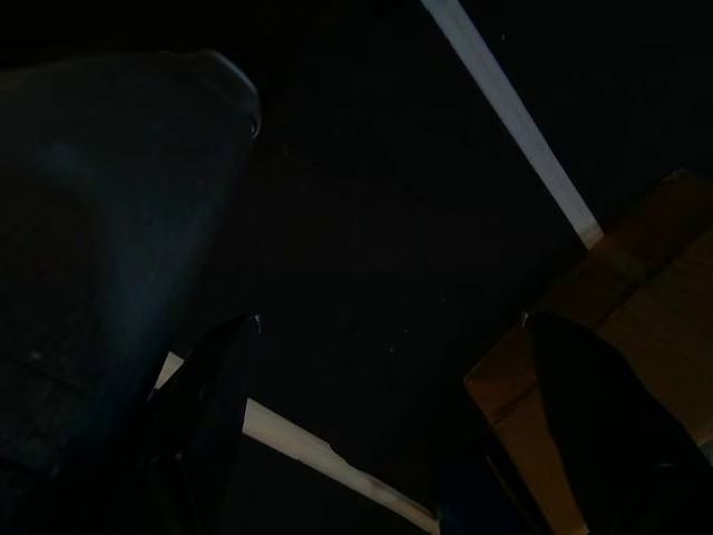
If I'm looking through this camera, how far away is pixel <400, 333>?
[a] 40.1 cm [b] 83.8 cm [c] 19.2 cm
[a]
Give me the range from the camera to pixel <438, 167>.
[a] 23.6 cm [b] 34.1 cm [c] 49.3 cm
[b]
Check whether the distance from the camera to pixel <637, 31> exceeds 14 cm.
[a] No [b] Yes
[b]
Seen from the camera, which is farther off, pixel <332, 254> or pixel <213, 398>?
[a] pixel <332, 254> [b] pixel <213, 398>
[a]
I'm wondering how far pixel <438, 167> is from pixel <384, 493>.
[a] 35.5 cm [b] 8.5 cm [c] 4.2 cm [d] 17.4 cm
[a]
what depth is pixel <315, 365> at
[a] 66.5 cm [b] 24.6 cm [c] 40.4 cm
[c]
